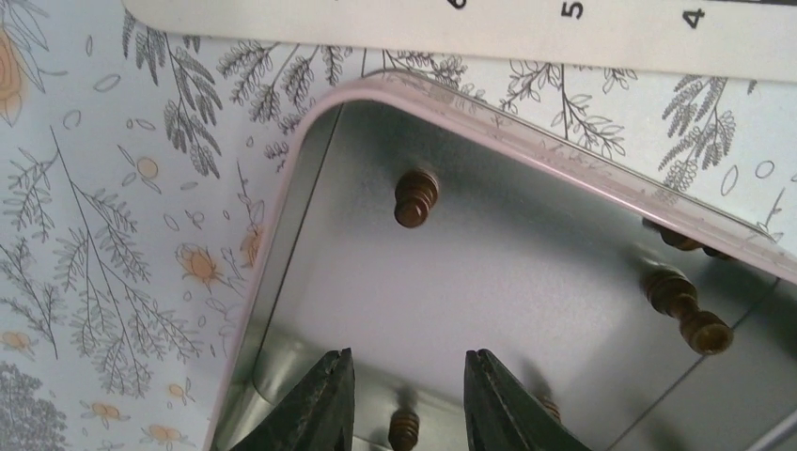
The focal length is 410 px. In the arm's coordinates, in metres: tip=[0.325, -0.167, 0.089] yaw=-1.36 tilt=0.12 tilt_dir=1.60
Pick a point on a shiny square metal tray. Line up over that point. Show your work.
Shiny square metal tray: at (519, 270)
Spot straight below the gripper: (429, 229)
Error right in the picture ≈ 0.038 m
Error up in the picture ≈ -0.017 m
Picture right, in the arm's axes = (cos(yaw), sin(yaw)) = (cos(-1.36), sin(-1.36)) = (0.209, -0.978)
Picture up, in the arm's axes = (-sin(yaw), cos(yaw)) = (0.978, 0.209)
Move = error right × picture right + error up × picture up = 0.038 × (0.209, -0.978) + (-0.017) × (0.978, 0.209) = (-0.009, -0.041) m
Target = tip + move = (0.325, -0.167) + (-0.009, -0.041) = (0.316, -0.208) m
Distance to move = √((-0.009)² + (-0.041)²) = 0.042 m
Lined up before moving (within 0.02 m)? 0.042 ≥ 0.02, so no
